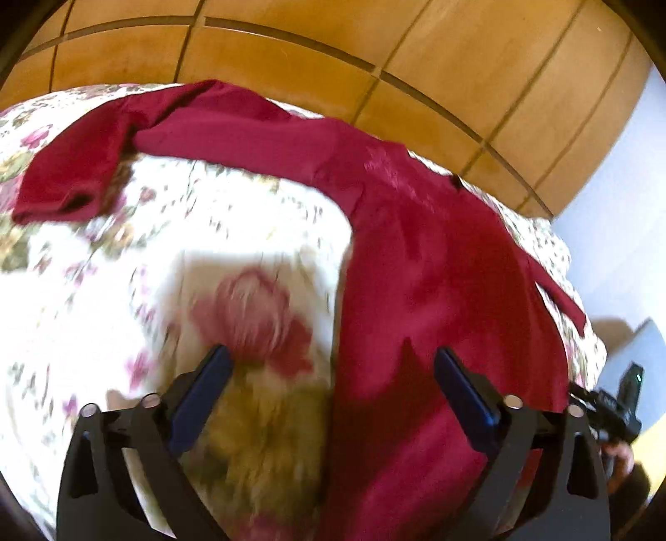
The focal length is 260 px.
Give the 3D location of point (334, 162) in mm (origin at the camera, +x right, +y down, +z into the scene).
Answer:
(3, -129, 265)

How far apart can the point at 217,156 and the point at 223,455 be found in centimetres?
23.3

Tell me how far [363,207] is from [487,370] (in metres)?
0.188

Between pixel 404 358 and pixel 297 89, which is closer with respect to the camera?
pixel 404 358

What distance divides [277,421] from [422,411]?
8.2 cm

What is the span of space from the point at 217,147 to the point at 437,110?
54.1 cm

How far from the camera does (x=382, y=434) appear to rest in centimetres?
11.4

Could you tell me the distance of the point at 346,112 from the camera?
478 mm

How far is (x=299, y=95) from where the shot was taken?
1.406ft

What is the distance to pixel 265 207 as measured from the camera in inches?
7.54

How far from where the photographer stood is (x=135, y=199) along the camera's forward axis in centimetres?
13.6

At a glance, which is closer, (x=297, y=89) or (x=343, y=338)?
(x=343, y=338)

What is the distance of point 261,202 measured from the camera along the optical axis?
194 mm

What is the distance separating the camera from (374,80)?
1.380 feet

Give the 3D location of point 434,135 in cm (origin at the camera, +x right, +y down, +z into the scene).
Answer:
(26.2, -36.6, 54.4)

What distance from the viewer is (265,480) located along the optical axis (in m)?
0.082

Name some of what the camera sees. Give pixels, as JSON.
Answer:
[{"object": "bed", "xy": [104, 266]}]

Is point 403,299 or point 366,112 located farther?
point 366,112
